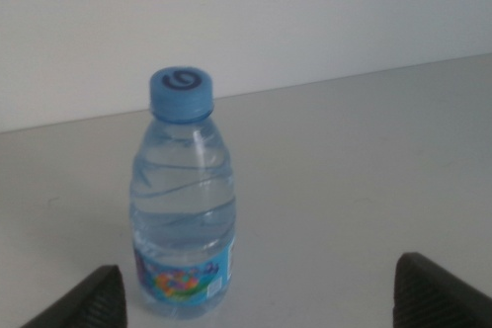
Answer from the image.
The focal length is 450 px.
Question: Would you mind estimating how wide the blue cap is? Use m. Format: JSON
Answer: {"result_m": 0.030}

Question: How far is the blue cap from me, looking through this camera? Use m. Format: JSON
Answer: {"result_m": 0.221}

